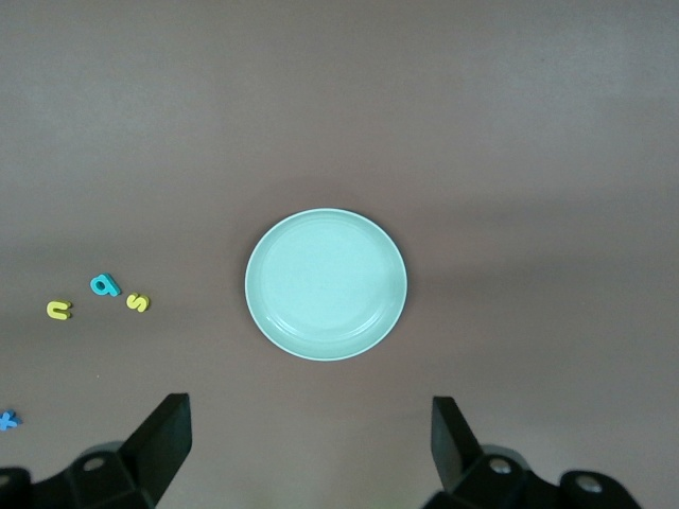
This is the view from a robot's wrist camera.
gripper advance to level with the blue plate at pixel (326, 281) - 14.3 inches.
